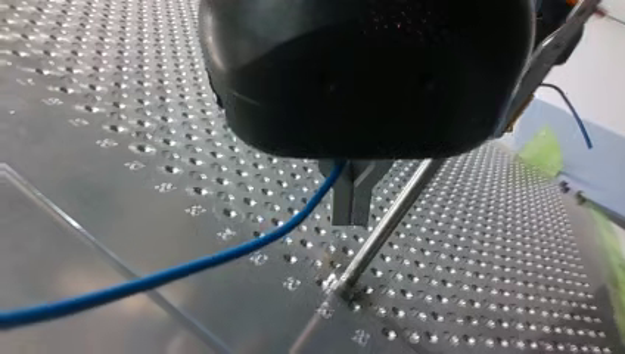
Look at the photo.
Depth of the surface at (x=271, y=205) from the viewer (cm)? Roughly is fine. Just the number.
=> 26
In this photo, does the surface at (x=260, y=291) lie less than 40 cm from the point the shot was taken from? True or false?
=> true
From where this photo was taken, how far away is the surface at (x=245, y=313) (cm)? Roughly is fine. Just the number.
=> 18
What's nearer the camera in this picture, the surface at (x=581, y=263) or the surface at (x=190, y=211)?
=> surface at (x=190, y=211)
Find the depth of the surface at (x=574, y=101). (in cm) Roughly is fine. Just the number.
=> 119
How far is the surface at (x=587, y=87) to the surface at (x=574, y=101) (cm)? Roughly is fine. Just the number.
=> 5
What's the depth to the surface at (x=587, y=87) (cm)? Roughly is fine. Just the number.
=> 118
